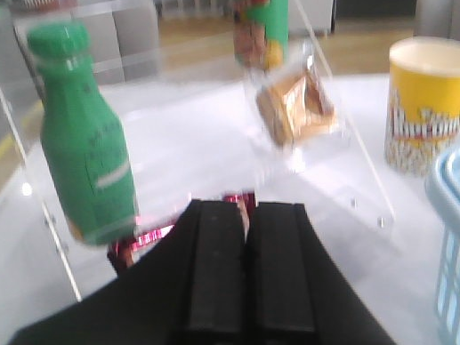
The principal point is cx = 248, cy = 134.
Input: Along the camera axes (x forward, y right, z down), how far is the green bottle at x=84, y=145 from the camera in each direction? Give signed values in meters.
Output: [0.347, -0.130, 0.009]
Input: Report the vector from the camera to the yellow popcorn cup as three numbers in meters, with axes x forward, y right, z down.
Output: [0.543, 0.231, -0.077]
